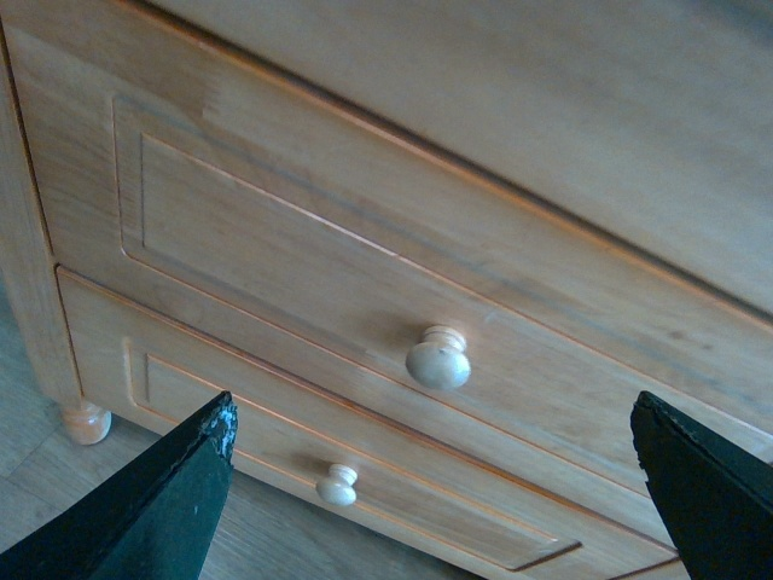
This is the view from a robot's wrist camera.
Input: Which way along the image's horizontal axis does the pale round knob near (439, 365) need to go to meet the drawer near (146, 367)? Reply with left or right.
Output: left
Input: So the gripper opens to 1 cm. Is the pale round knob too wide for it? Answer yes or no.
Output: yes
Input: In terms of distance from the camera, is the drawer near (146, 367) closer or farther than the pale round knob?
Output: farther
